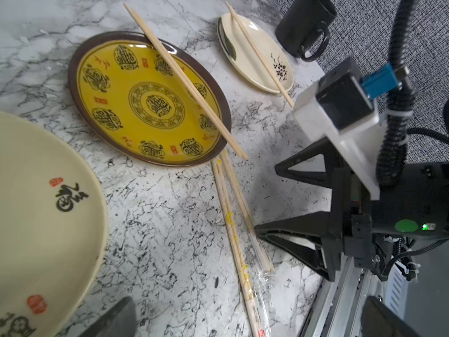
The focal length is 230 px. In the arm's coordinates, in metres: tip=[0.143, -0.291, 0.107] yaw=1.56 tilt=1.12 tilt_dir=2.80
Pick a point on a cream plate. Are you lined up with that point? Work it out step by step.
Cream plate: at (11, 227)
Spot straight below the gripper: (170, 315)
Error right in the picture: about -0.102 m
Error up in the picture: about 0.040 m
Picture right, in the arm's axes = (cos(yaw), sin(yaw)) = (cos(1.56), sin(1.56)) = (0.011, 1.000)
Picture up, in the arm's axes = (-sin(yaw), cos(yaw)) = (-1.000, 0.011)
Move = error right * picture right + error up * picture up = -0.102 * (0.011, 1.000) + 0.040 * (-1.000, 0.011) = (-0.041, -0.102) m
New position = tip + move = (0.143, -0.291) + (-0.041, -0.102) = (0.102, -0.393) m
Distance to move = sqrt((-0.041)^2 + (-0.102)^2) = 0.110 m
Lined up (within 0.02 m)? 0.110 >= 0.02, so no
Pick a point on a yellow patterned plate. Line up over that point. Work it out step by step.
Yellow patterned plate: at (134, 102)
Spot straight below the gripper: (170, 315)
Error right in the picture: about -0.064 m
Error up in the picture: about 0.162 m
Picture right, in the arm's axes = (cos(yaw), sin(yaw)) = (cos(1.56), sin(1.56)) = (0.011, 1.000)
Picture up, in the arm's axes = (-sin(yaw), cos(yaw)) = (-1.000, 0.011)
Move = error right * picture right + error up * picture up = -0.064 * (0.011, 1.000) + 0.162 * (-1.000, 0.011) = (-0.163, -0.062) m
New position = tip + move = (0.143, -0.291) + (-0.163, -0.062) = (-0.020, -0.353) m
Distance to move = sqrt((-0.163)^2 + (-0.062)^2) = 0.174 m
Lined up before moving (within 0.02 m)? 0.174 >= 0.02, so no
